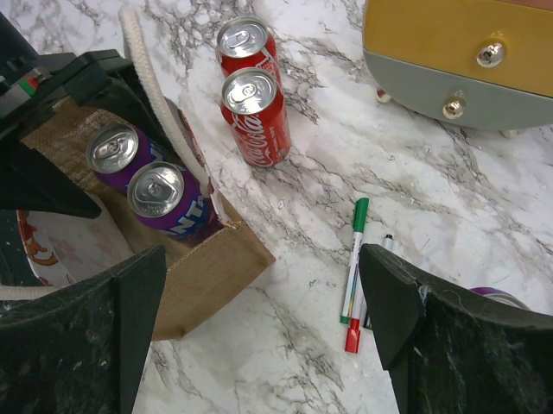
how much left or right till im lined up with the round drawer box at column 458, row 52
Use cm. Round it.
Answer:
right: 17
tcp to the round drawer box along the approach axis, how far
Use cm. Round it.
Answer:
22
